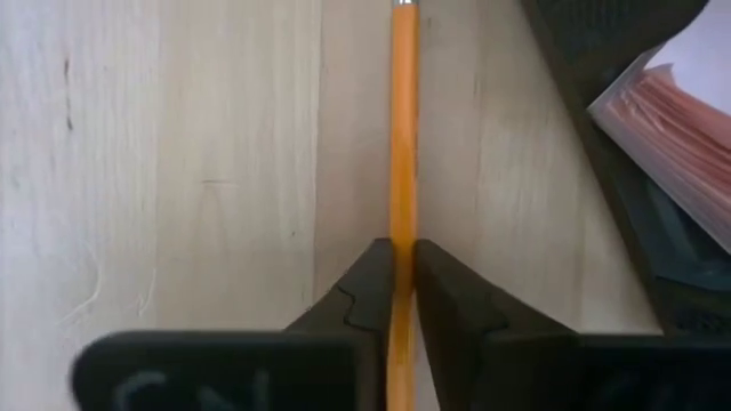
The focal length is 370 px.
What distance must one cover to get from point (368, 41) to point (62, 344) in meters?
0.13

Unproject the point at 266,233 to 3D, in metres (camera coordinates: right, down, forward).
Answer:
(-0.028, 0.009, 0.108)

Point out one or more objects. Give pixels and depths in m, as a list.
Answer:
- orange pencil [402,136]: 0.104 m

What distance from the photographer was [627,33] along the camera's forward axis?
0.09m

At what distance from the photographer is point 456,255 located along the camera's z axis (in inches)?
4.23

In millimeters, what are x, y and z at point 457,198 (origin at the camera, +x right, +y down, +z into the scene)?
(27, -2, 106)

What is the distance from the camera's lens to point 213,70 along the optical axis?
0.11 metres

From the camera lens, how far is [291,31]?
0.344ft

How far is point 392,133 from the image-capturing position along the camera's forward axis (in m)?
0.10

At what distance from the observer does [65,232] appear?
0.356ft

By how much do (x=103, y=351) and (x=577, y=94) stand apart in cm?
11.6

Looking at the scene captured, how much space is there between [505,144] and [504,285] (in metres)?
0.04

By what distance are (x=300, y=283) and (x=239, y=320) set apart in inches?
0.84

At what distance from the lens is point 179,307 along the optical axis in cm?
10.9

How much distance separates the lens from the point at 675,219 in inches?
4.10
